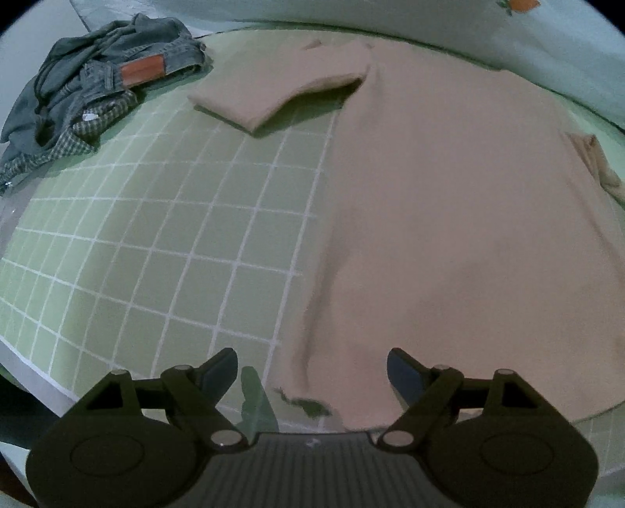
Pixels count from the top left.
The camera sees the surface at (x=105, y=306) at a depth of 191 millimetres.
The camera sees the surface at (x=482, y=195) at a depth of 217 millimetres.
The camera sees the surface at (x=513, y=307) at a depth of 180 millimetres.
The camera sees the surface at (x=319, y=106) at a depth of 269 millimetres.
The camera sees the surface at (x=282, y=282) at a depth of 197 millimetres.
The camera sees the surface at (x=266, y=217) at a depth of 217 millimetres.
